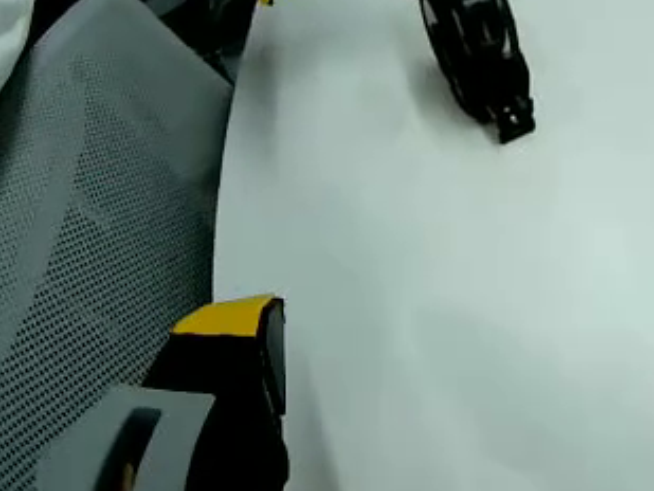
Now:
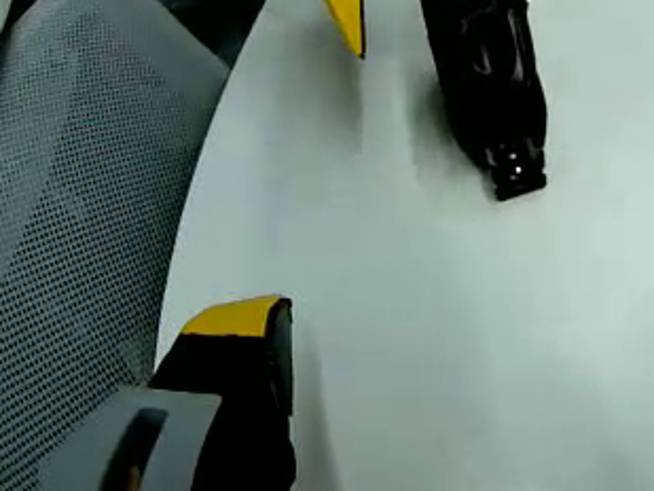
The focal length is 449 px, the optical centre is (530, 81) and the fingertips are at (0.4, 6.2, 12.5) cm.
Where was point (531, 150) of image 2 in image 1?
[521, 103]
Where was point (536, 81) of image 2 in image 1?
[519, 54]
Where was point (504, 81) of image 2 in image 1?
[498, 52]
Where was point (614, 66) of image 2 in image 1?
[573, 45]
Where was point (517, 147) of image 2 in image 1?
[509, 102]
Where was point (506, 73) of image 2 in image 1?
[499, 46]
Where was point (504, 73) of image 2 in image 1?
[498, 46]
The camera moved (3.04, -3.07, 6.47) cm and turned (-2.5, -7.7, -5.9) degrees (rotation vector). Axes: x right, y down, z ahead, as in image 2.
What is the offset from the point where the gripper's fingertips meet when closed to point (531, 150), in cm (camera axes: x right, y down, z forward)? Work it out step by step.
Match in image 1: (521, 103)
Lens distortion: small
Without the rotation = (521, 103) rotated by (2.5, 7.7, 5.9) degrees = (580, 86)
Parallax in y = 86 - 150 = -64 px
Pixels from centre = 86 - 81 = 5 px
Depth = (focal length × move down - pixels from centre × move ahead) / parallax = (449 × (-3.07) - 5 × 6.47) / (-64) = (-1378.43 - 32.35) / (-64) = -1410.78 / (-64) = 22.0 cm
Right of the camera = (x - centre x) × depth / focal length = (531 - 530) × 22.0 / 449 = 0.0 cm
Down from the camera = (y - centre y) × depth / focal length = (150 - 81) × 22.0 / 449 = 3.4 cm
From the fingertips = (right, down, depth) - fingertips = (0.0, 3.4, 22.0) - (0.4, 6.2, 12.5) = (-0.4, -2.8, 9.5) cm
Would closing now pinch that exact spot? no
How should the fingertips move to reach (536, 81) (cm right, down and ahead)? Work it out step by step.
Match in image 1: (519, 54)
Lens distortion: small
Without the rotation = (519, 54) rotated by (2.5, 7.7, 5.9) degrees = (583, 36)
Parallax in x = 583 - 536 = 47 px
Pixels from centre = 583 - 530 = 53 px
Depth = (focal length × move right - pixels from centre × move ahead) / parallax = (449 × 3.04 - 53 × 6.47) / 47 = (1364.96 - 342.91) / 47 = 1022.05 / 47 = 21.7 cm
Right of the camera = (x - centre x) × depth / focal length = (536 - 530) × 21.7 / 449 = 0.3 cm
Down from the camera = (y - centre y) × depth / focal length = (81 - 81) × 21.7 / 449 = 0.0 cm
From the fingertips = (right, down, depth) - fingertips = (0.3, 0.0, 21.7) - (0.4, 6.2, 12.5) = (-0.1, -6.2, 9.2) cm
Would closing now pinch that exact spot? no
